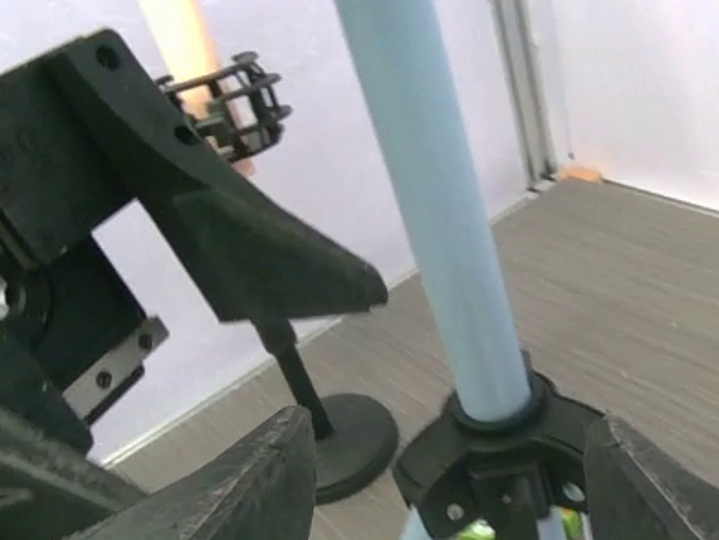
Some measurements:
100 cm — is pixel (551, 322) closer than that to the camera? Write 1 for yes and 0 for no.
Answer: 1
Depth estimate for pixel (409, 305), please.
Answer: about 76.6 cm
In three-dimensional space, how far apart are pixel (551, 322) and pixel (688, 188)?
Answer: about 24.3 cm
How far from the camera would you say pixel (409, 357) is?
Answer: about 69.7 cm
Estimate, in the real 3D scene, the distance from pixel (237, 94) to pixel (409, 357).
Answer: about 27.9 cm
Which is nearer to the camera, would you say: pixel (606, 450) or pixel (688, 188)?
Answer: pixel (606, 450)
How much distance separates the camera from pixel (237, 94)?
Answer: about 52.9 cm
